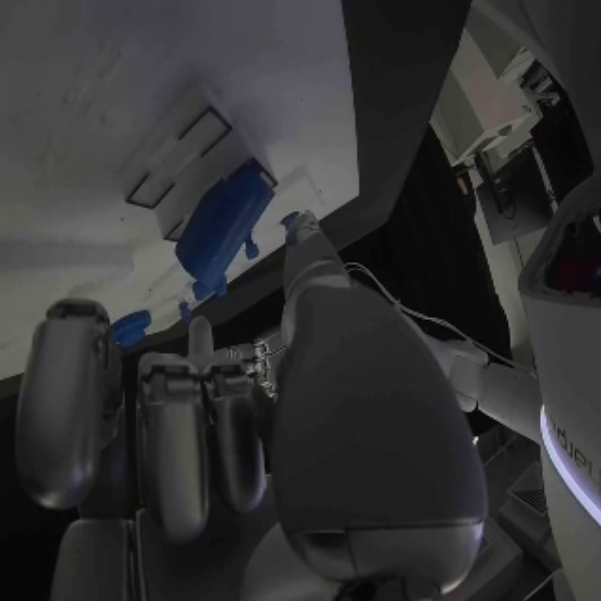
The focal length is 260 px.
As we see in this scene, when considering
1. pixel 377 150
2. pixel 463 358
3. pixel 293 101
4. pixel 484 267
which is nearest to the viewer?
pixel 293 101

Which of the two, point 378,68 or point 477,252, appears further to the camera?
point 477,252

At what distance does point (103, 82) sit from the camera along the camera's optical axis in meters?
0.059

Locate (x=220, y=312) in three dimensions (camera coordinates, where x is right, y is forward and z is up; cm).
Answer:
(-19.4, 59.4, -2.2)

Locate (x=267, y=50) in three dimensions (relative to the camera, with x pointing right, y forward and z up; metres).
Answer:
(-0.011, 0.090, 0.087)

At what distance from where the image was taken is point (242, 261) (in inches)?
12.82

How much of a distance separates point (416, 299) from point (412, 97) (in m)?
1.258

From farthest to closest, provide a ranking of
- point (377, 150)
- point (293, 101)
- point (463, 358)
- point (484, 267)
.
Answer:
point (484, 267)
point (463, 358)
point (377, 150)
point (293, 101)

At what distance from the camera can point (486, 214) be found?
1.432m

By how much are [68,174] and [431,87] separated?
256 mm

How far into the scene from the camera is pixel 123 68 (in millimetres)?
61

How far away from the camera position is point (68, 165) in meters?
0.073

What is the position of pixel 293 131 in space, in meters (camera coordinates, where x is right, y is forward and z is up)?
(-0.002, 0.151, 0.087)

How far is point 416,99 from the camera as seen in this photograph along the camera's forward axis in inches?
7.35

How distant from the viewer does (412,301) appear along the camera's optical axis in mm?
1312

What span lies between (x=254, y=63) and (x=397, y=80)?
11.5 centimetres

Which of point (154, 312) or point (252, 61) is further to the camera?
point (154, 312)

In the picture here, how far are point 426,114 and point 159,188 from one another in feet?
0.816

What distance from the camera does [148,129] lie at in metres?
0.090

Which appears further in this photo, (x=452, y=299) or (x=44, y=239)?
(x=452, y=299)

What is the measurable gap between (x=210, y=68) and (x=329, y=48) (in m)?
0.060

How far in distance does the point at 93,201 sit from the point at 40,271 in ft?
0.138

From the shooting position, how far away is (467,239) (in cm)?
119.5
